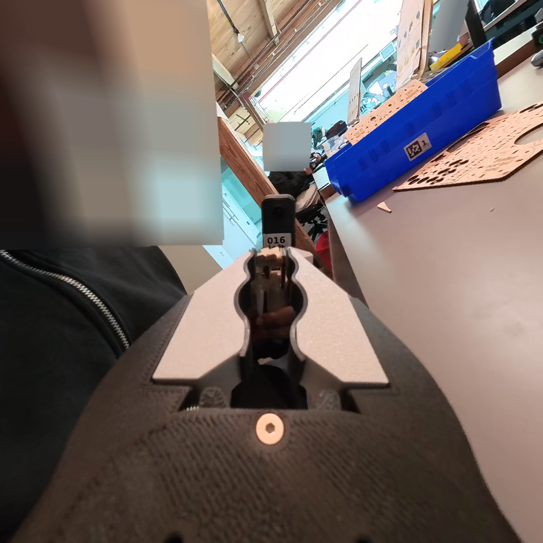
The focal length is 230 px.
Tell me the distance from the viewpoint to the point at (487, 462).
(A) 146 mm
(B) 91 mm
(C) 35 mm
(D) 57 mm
(B) 91 mm
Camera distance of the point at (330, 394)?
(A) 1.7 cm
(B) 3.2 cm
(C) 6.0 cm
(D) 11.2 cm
(C) 6.0 cm
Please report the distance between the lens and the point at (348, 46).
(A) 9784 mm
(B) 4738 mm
(B) 4738 mm
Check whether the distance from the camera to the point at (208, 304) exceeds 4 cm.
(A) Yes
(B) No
(A) Yes
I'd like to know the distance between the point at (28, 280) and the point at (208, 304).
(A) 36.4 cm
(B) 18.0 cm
(B) 18.0 cm
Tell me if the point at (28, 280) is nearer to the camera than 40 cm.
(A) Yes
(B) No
(A) Yes
